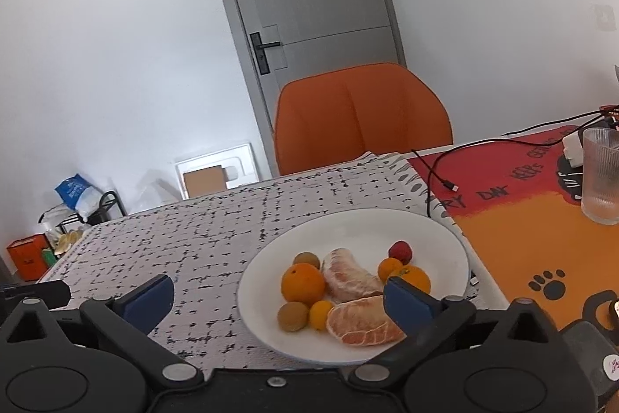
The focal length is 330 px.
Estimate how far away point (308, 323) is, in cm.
26.2
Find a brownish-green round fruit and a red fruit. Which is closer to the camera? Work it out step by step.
Brownish-green round fruit: pixel (293, 316), depth: about 26.0 cm
Red fruit: pixel (400, 251), depth: about 29.3 cm
Depths: 26.0 < 29.3
Closer: brownish-green round fruit
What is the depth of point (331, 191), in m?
0.507
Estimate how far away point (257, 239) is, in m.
0.434
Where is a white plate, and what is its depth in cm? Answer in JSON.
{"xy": [366, 231], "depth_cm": 34.6}
